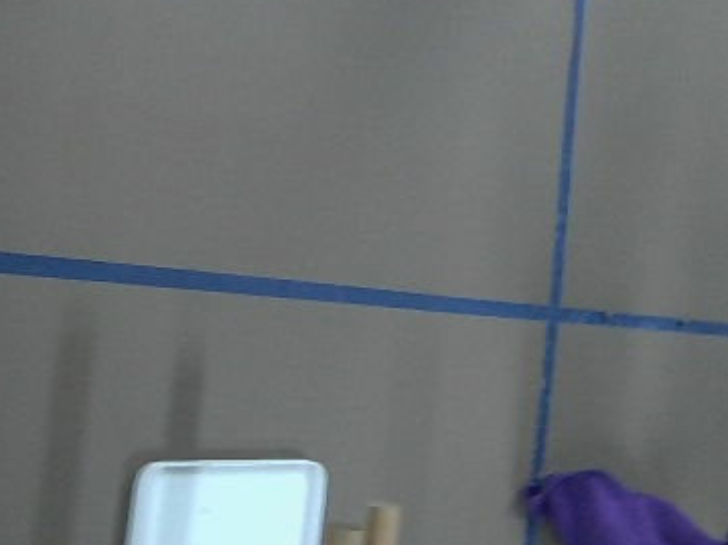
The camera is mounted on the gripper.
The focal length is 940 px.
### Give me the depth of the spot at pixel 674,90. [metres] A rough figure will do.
around 0.69 metres

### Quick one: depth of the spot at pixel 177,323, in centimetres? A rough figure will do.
around 47 centimetres

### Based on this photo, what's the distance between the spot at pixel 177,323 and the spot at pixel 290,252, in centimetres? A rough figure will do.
around 8 centimetres

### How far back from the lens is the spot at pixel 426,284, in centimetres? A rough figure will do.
around 56 centimetres

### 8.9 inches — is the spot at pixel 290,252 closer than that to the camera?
no

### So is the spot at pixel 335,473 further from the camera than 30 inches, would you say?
no

